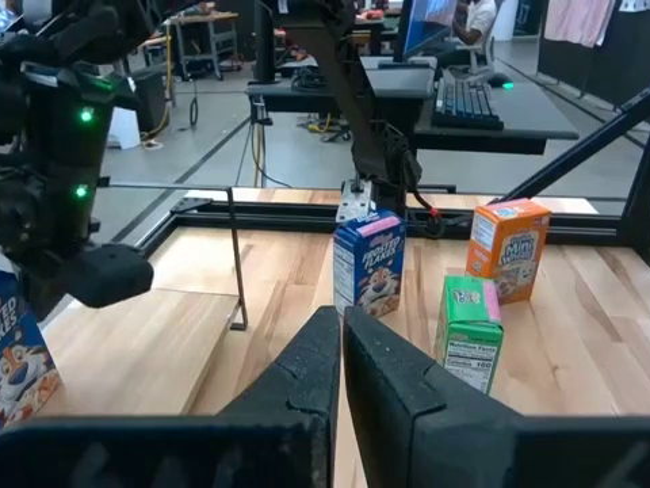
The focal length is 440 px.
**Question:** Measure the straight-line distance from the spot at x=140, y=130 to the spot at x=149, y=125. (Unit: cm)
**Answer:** 10.7 cm.

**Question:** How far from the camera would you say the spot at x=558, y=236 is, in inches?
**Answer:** 26.8 in.

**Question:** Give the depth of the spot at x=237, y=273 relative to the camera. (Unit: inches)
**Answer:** 19.2 in.

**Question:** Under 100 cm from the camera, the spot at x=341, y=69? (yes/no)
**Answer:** Yes.

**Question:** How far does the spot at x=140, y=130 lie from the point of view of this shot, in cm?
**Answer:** 396.2 cm.

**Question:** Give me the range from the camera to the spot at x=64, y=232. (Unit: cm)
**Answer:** 32.4 cm.

